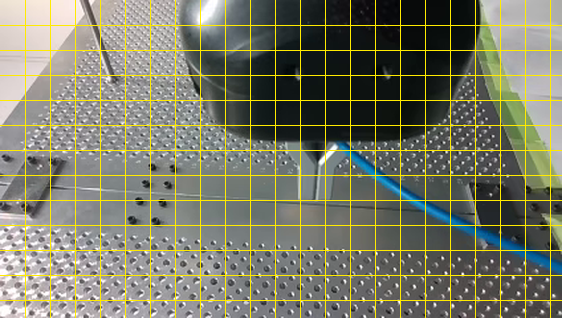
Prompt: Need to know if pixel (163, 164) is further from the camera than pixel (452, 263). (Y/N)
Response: Y

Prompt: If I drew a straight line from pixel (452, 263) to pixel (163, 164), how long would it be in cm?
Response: 40.7 cm

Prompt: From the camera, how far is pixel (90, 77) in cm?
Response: Looks like 70.8 cm.

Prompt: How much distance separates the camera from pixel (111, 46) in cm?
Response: Maybe 77.2 cm.

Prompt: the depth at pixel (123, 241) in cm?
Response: 49.9 cm, roughly.

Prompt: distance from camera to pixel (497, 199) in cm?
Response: The camera is 54.7 cm from pixel (497, 199).

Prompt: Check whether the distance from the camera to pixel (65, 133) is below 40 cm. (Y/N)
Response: N

